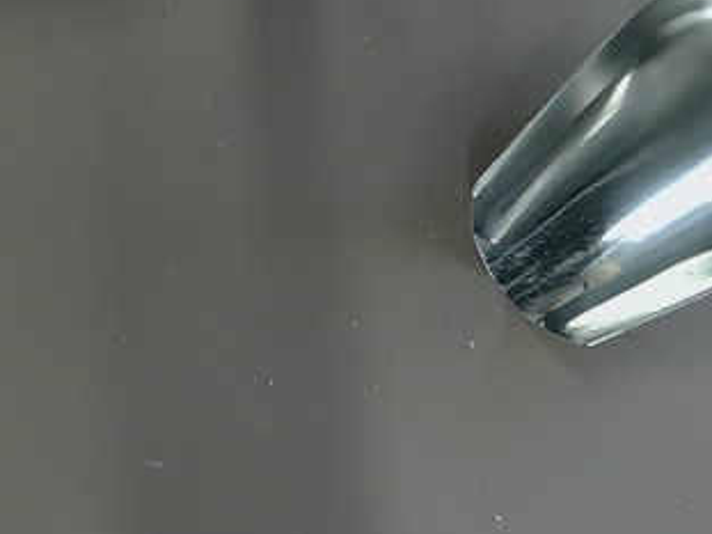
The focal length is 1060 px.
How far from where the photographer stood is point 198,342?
0.401 meters

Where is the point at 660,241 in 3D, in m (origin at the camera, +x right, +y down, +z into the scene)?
(0.105, -0.009, 0.360)

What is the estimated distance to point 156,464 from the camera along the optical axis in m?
0.402

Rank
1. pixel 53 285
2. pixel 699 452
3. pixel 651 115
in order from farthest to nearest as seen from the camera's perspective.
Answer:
pixel 53 285, pixel 699 452, pixel 651 115

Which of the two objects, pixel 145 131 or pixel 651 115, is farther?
pixel 145 131

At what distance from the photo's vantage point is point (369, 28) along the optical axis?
1.295 ft

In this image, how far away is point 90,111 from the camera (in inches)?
15.98

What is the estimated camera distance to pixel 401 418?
15.44 inches

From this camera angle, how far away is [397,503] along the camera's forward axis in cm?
39.2

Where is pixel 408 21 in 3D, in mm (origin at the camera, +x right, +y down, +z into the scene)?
(20, -92, 393)

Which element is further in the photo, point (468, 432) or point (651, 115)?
point (468, 432)

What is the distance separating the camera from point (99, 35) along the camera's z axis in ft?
1.331

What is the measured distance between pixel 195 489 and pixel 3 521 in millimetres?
72

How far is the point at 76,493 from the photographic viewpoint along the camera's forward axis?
40.5 cm

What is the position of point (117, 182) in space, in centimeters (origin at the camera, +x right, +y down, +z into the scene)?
(-8.9, -3.2, 40.5)

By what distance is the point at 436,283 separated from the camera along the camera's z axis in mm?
391

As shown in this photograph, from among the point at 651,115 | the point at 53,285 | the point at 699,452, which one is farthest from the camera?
the point at 53,285

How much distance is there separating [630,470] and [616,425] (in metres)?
0.017

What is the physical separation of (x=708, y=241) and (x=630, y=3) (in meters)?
0.096

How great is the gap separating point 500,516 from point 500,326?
6.9 cm

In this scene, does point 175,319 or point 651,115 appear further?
point 175,319

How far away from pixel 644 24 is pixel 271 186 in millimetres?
148

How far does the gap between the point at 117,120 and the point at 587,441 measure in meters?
0.211
